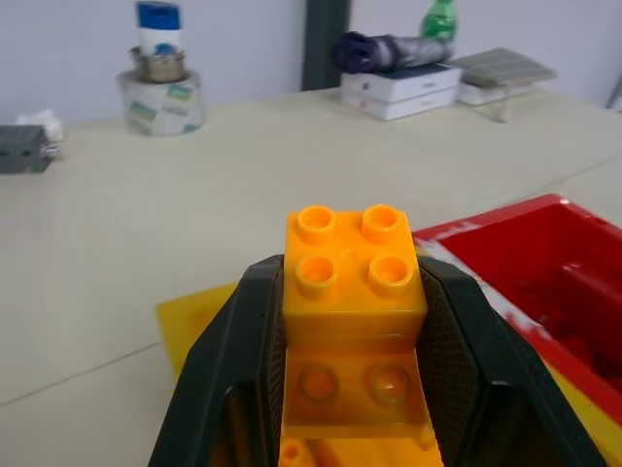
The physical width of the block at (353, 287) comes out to 30 mm.
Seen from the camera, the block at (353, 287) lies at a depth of 83 mm.
